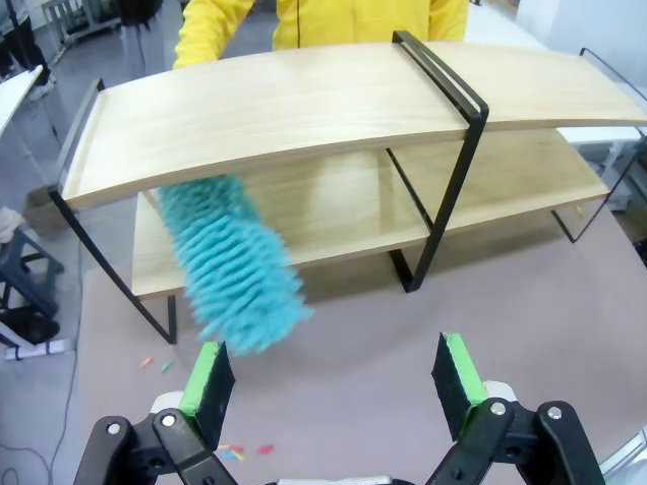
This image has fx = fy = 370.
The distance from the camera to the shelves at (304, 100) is 14 in.
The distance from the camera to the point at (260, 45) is 120 in.
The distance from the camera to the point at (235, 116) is 13 in.
